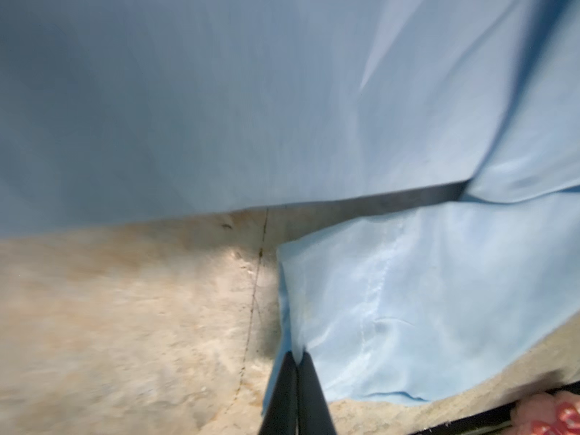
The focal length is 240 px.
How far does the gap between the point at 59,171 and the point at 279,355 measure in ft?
0.360

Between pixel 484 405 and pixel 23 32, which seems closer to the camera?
pixel 23 32

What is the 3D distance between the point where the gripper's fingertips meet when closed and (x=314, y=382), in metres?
0.021

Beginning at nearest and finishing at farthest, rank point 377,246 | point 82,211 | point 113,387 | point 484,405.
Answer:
point 82,211 < point 377,246 < point 113,387 < point 484,405

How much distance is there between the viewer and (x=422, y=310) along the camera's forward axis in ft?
0.406

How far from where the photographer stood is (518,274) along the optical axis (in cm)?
12.4

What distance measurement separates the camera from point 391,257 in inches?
4.37

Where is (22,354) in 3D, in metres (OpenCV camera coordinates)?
(-0.129, 0.062, 0.118)

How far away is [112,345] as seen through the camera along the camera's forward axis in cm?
12.4

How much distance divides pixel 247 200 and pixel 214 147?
0.067ft

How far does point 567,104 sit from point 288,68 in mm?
93

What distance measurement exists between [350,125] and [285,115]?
22mm

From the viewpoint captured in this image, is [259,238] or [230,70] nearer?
[230,70]

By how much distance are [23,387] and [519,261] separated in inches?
10.26

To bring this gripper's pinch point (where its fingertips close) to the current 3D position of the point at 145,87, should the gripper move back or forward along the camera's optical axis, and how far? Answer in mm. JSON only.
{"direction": "back", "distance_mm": 17}

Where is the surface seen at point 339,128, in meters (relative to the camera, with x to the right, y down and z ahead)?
(0.016, -0.027, 0.080)

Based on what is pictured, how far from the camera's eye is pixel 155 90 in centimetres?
7.6

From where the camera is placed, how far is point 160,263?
110 millimetres

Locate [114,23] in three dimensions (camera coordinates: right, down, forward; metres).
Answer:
(-0.048, -0.050, 0.069)

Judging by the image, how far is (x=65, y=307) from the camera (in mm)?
112

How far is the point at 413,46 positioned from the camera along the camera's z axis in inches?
2.84

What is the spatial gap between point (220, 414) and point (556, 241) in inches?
8.36

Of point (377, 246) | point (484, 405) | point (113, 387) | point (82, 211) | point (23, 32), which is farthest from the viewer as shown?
point (484, 405)

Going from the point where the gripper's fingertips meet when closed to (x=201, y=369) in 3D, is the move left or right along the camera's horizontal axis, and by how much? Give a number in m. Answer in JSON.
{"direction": "left", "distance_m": 0.051}

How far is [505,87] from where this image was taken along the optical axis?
0.254ft

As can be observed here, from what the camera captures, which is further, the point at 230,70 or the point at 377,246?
the point at 377,246

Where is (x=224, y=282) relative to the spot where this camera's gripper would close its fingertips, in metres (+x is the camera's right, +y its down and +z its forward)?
(-0.033, -0.023, 0.026)
